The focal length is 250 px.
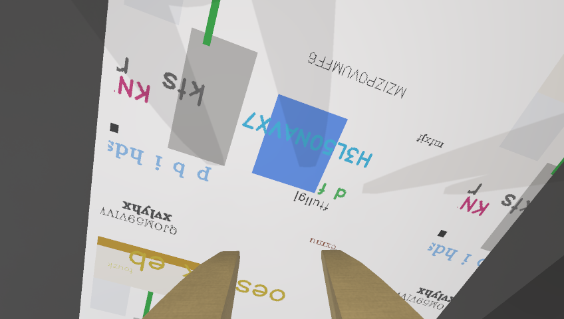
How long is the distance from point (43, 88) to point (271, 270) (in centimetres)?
13.9

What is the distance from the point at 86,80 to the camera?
0.346ft

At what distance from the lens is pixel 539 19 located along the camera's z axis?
96 mm

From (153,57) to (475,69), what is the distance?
133mm

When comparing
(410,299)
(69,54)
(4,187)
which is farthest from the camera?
(410,299)

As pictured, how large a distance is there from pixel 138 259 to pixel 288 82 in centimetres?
12.6

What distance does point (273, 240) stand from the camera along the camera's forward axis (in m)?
0.134

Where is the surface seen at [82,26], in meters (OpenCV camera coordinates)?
(-0.079, -0.053, 0.098)

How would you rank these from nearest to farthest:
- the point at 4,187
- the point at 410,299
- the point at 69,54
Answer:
the point at 69,54
the point at 4,187
the point at 410,299

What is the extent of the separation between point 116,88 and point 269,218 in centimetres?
9.1

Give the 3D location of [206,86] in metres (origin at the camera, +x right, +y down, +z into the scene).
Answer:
(-0.032, -0.031, 0.106)

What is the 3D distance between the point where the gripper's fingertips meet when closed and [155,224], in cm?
7.1

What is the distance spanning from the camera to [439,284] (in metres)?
0.144

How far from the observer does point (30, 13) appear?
0.318ft

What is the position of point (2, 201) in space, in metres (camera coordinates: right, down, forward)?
(-0.143, 0.021, 0.126)

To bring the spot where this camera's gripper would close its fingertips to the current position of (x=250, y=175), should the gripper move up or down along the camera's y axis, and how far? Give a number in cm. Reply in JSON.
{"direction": "up", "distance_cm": 3.3}

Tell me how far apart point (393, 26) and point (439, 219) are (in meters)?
0.097

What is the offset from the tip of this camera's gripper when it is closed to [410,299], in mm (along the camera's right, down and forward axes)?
(77, 43, 42)

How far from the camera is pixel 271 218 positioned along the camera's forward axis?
129 millimetres

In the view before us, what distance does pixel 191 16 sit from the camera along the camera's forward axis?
0.317ft

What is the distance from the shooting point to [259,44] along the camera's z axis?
0.100 metres

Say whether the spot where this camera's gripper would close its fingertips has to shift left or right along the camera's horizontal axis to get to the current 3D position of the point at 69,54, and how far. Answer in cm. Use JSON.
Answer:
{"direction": "left", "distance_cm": 8.7}

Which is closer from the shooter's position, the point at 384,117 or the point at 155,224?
the point at 384,117

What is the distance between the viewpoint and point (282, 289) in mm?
146

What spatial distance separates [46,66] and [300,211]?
5.06 inches
